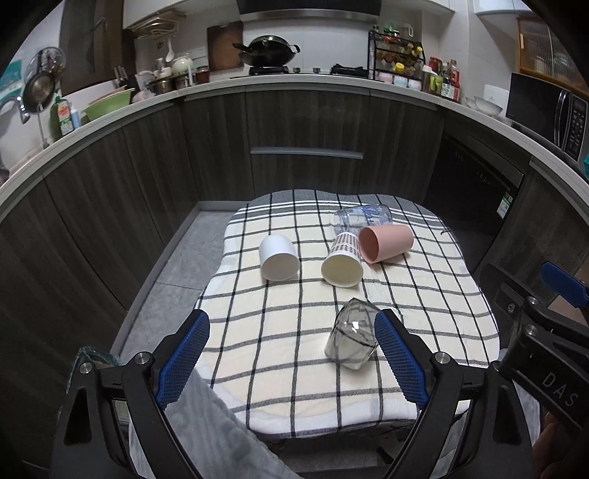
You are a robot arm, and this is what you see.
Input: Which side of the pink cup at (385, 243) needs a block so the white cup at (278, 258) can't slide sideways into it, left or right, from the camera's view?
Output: left
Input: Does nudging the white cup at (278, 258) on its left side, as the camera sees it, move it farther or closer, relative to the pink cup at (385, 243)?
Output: closer
